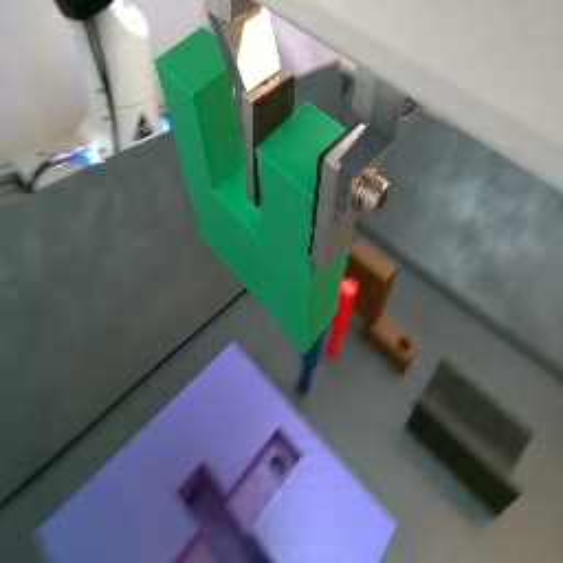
### Depth-wise, point (513, 467) or point (218, 192): which comes first?
point (218, 192)

### Along the viewing direction, how far away is point (372, 302)? Roughly is fine.
0.48 m

### Q: distance between point (372, 302) and point (557, 254)? Roughly is fine.
0.31 m

### please estimate depth for point (557, 236)
Roughly is fine.
0.53 m

### is point (557, 254) further away than 0.41 m from cam
yes

### the camera and point (493, 271) less than 0.26 m apart?
no

### How far is point (374, 370) from where the picture was taken? Roughly is fine.
0.49 m

